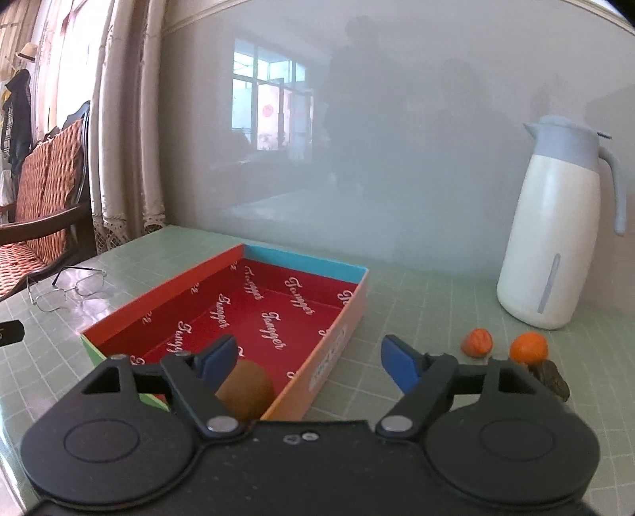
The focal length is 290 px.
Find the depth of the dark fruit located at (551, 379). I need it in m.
0.179
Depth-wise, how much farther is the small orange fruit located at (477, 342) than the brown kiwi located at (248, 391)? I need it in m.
0.078
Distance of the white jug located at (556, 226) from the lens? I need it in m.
0.250
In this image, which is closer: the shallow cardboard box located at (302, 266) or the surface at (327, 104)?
shallow cardboard box located at (302, 266)
